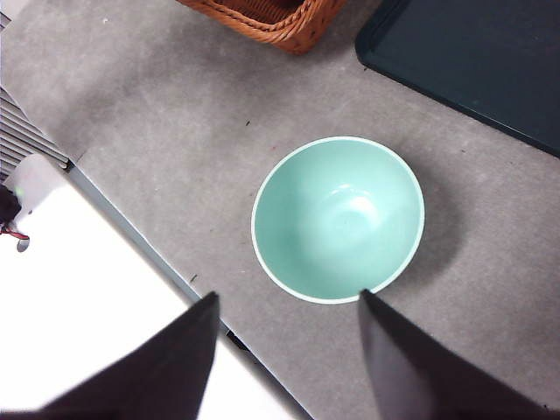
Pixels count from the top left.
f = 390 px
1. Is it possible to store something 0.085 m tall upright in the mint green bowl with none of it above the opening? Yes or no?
No.
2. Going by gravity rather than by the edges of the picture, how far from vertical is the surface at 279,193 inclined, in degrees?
About 18 deg.
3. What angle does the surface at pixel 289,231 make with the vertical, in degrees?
About 28 deg.
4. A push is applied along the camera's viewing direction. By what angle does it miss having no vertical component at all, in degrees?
About 62 deg.
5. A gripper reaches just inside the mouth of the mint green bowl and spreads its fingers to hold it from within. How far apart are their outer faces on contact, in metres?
About 0.114 m.
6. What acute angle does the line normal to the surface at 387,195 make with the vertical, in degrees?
About 57 deg.
